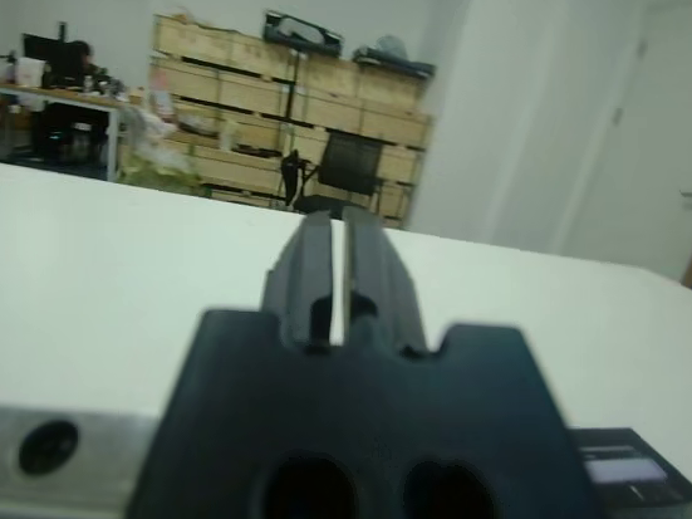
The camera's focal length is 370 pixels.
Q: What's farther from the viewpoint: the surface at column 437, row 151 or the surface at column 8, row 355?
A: When the surface at column 437, row 151 and the surface at column 8, row 355 are compared by camera distance, the farther is the surface at column 437, row 151.
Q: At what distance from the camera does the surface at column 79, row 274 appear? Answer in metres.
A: The surface at column 79, row 274 is at a depth of 0.33 m.
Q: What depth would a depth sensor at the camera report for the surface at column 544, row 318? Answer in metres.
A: In camera coordinates, the surface at column 544, row 318 has a depth of 0.45 m.
